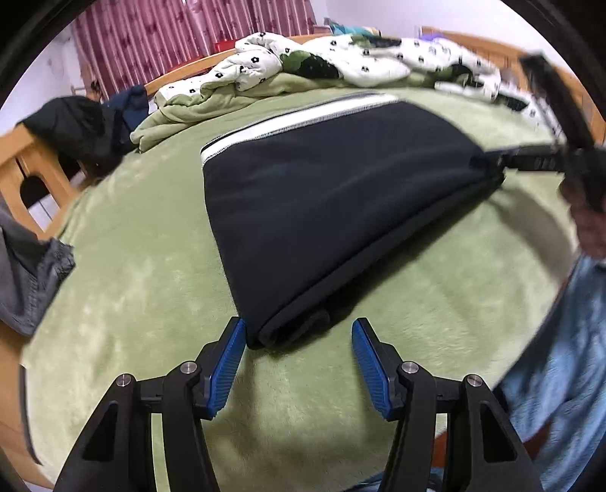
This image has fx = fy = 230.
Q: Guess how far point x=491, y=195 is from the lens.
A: 18.7cm
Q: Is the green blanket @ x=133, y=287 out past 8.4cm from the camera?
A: Yes
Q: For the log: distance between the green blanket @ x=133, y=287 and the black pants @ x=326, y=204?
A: 19.9cm
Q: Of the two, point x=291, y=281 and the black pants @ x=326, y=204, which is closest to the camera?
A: Point x=291, y=281
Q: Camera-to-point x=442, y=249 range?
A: 15.5cm
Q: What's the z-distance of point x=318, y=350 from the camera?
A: 12.8cm
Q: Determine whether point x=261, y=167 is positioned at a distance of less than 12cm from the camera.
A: No
